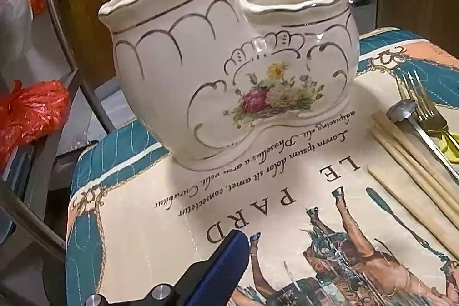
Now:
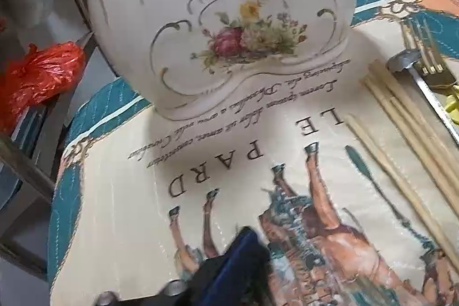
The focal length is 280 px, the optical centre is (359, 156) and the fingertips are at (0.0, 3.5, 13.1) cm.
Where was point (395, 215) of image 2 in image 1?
[416, 239]
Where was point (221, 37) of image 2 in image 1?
[250, 95]
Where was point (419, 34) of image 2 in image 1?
[411, 85]
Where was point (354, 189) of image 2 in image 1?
[379, 222]
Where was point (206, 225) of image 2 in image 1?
[255, 265]
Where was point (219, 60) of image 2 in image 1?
[246, 116]
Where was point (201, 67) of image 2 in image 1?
[231, 123]
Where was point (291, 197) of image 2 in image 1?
[329, 234]
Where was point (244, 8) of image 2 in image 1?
[271, 70]
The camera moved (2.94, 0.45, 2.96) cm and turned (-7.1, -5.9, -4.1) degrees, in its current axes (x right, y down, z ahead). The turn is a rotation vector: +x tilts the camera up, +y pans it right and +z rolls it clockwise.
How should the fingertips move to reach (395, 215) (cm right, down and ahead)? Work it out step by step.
In image 1: (416, 239)
Lens distortion: small
Corrected for the turn = (416, 239) rotated by (7.1, 5.9, 4.1) degrees = (440, 209)
Shift in x = 440 − 395 = 45 px
Pixels from centre = 440 − 359 = 81 px
Depth = (focal length × move right − pixels from centre × move ahead) ÷ shift = (280 × 2.94 − 81 × 2.96) ÷ 45 = (823.2 − 239.76) ÷ 45 = 583.44 ÷ 45 = 13.0 cm
Right of the camera = (x − centre x) × depth ÷ focal length = (395 − 359) × 13.0 ÷ 280 = 1.7 cm
Down from the camera = (y − centre y) × depth ÷ focal length = (215 − 156) × 13.0 ÷ 280 = 2.7 cm
Offset = (right, down, depth) − fingertips = (1.7, 2.7, 13.0) − (0.0, 3.5, 13.1) = (1.7, -0.8, -0.1) cm
If I closed now, would that point be between the fingertips? yes
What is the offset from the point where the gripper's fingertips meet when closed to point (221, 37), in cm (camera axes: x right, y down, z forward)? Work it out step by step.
In image 1: (250, 95)
Lens distortion: too large to triangulate
Depth ≈ 13.2 cm
Right of the camera ≈ -7.7 cm
Down from the camera ≈ -6.6 cm
Offset = (right, down, depth) − fingertips = (-7.7, -6.6, 13.2) − (0.0, 3.5, 13.1) = (-7.7, -10.1, 0.1) cm
If I closed now, would that point be between the fingertips? no
